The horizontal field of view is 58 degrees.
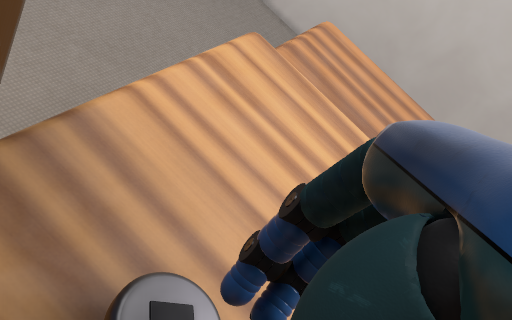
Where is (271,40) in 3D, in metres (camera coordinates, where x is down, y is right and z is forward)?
(-0.575, 0.075, 2.226)

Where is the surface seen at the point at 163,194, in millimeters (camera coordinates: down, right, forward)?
(22, -59, 294)

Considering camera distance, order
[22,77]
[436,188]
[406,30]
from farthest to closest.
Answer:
1. [406,30]
2. [22,77]
3. [436,188]

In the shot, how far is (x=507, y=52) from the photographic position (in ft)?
6.716

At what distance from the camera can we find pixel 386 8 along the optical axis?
2193 mm

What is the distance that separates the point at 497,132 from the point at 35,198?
2339 millimetres

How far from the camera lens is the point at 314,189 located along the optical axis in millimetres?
156

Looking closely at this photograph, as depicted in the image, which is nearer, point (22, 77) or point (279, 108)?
point (279, 108)

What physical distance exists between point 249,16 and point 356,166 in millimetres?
2224

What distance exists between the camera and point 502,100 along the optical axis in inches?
84.12

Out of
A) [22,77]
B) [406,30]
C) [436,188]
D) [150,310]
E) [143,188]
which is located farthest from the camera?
[406,30]

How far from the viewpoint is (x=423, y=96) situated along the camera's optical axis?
2.286 meters

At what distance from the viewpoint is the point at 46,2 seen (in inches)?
58.46

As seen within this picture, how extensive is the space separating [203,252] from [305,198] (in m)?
0.140

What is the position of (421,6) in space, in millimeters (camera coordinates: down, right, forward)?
(-704, 759, 2123)

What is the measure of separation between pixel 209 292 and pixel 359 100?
433mm

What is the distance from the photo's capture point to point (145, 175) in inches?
11.61

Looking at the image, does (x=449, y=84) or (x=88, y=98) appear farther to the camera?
(x=449, y=84)

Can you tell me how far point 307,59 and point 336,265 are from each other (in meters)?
0.554

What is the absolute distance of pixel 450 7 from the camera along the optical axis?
2.072m

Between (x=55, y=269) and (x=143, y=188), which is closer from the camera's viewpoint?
(x=55, y=269)

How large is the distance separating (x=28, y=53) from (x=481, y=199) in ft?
4.730

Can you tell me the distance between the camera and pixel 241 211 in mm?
324
